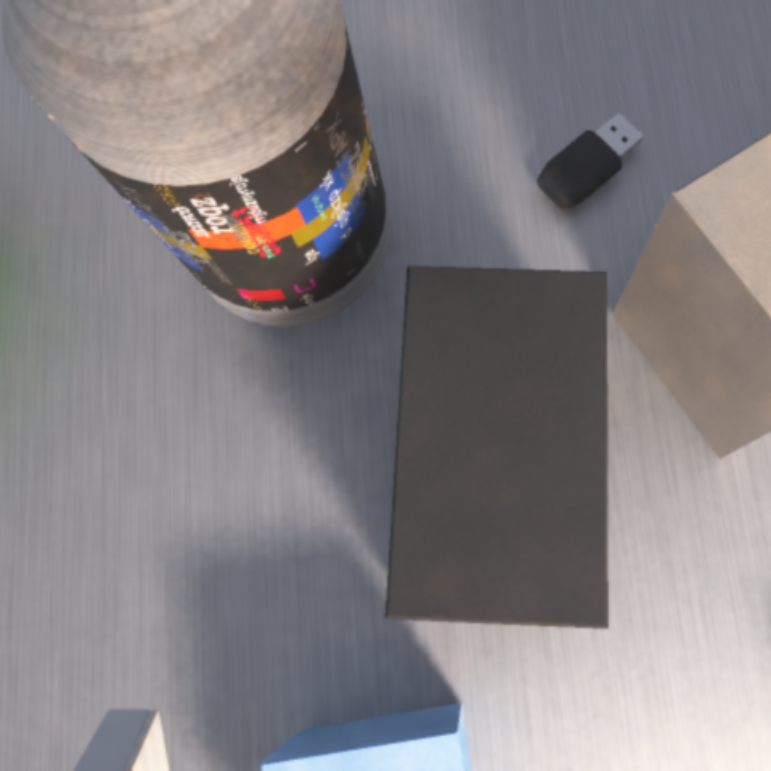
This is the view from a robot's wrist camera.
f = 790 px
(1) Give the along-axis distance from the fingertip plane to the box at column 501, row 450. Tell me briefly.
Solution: About 0.082 metres.
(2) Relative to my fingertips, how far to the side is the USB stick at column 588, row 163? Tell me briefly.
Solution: Something like 0.038 metres to the right.
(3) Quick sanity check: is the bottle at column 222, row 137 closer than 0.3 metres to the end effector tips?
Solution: yes
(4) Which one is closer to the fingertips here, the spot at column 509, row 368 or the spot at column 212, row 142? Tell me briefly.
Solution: The spot at column 509, row 368.
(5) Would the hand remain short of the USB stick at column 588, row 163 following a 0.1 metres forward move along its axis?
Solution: yes
